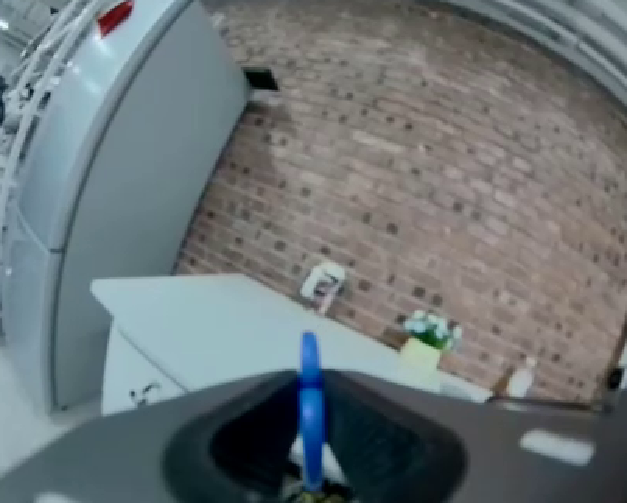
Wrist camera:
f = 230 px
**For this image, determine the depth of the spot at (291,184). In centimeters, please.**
89.3 cm

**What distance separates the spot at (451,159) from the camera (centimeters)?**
78.7 cm

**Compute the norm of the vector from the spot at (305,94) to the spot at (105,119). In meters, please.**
0.772 m

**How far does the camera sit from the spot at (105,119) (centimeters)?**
41.6 cm

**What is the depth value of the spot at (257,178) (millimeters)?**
921 mm

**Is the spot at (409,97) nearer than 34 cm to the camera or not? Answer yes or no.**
no

